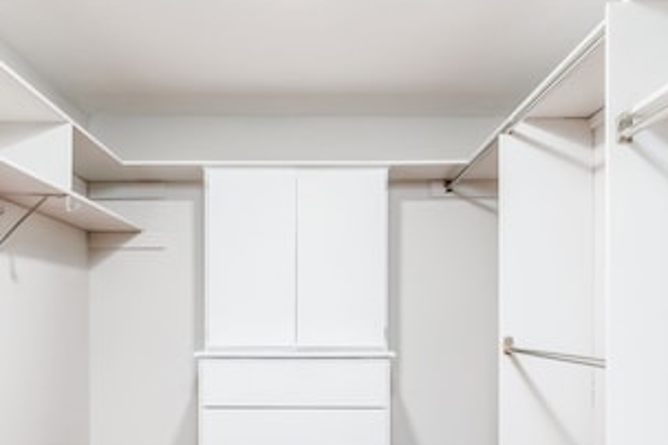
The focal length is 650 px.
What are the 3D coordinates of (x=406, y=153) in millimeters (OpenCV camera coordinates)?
(402, -367, 3776)

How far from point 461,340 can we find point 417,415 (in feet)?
1.63

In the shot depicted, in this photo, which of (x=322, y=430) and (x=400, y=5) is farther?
(x=322, y=430)

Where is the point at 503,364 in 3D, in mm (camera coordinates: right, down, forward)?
(655, 562, 2498)

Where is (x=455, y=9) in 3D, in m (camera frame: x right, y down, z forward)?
(0.44, -0.77, 2.58)

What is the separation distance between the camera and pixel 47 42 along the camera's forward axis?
2766mm

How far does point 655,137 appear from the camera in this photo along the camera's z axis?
164 centimetres

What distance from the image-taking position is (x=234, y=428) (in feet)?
10.1

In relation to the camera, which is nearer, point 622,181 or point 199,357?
point 622,181

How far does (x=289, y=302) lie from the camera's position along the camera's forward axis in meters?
3.30

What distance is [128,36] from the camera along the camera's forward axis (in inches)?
107

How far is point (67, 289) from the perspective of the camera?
3.28m

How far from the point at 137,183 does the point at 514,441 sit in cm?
246

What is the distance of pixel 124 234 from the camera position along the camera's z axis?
3.69 meters

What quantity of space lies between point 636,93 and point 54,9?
2.00m

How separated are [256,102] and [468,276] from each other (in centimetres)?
152

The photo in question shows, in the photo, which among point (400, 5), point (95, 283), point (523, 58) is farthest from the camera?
point (95, 283)

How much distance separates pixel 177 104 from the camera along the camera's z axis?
3572 mm

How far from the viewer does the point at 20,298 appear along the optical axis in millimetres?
2716

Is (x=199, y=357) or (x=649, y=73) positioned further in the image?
(x=199, y=357)

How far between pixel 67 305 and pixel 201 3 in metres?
1.71

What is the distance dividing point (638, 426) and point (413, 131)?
2.50 m

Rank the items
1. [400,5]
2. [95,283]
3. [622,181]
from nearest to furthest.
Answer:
[622,181]
[400,5]
[95,283]
